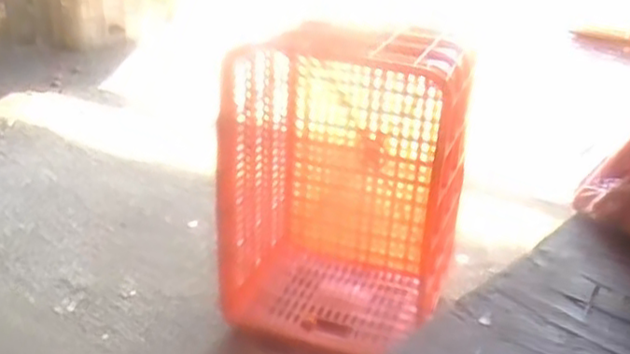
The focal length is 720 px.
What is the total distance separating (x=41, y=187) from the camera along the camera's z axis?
1582 millimetres

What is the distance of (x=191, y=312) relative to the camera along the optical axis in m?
1.240

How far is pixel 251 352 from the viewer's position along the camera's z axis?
3.774 feet

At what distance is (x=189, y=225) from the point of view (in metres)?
1.448

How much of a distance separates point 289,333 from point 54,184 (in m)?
0.704

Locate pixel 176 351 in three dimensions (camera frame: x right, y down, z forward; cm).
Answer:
(-21.5, 27.3, 114.0)

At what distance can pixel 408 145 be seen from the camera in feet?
3.980

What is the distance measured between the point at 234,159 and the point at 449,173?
32.8cm

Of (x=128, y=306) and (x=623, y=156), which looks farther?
(x=128, y=306)

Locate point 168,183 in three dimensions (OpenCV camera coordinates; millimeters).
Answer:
(-324, 16, 1620)

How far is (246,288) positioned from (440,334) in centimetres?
43.5

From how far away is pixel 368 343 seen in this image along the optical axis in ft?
3.956

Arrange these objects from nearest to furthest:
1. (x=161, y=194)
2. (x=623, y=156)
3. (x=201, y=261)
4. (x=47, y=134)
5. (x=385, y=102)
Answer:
(x=623, y=156) < (x=385, y=102) < (x=201, y=261) < (x=161, y=194) < (x=47, y=134)

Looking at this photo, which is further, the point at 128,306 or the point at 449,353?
the point at 128,306

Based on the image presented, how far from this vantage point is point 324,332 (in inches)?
48.15

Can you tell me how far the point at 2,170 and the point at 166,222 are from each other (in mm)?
423

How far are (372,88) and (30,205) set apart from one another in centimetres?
78.4

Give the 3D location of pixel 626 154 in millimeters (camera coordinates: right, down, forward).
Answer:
(438, -32, 1000)

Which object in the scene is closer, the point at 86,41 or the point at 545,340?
the point at 545,340

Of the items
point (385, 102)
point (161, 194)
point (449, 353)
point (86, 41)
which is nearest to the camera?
point (449, 353)

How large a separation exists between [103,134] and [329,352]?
33.63 inches

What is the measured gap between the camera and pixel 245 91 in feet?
3.670

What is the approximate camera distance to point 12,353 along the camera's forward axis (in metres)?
1.144
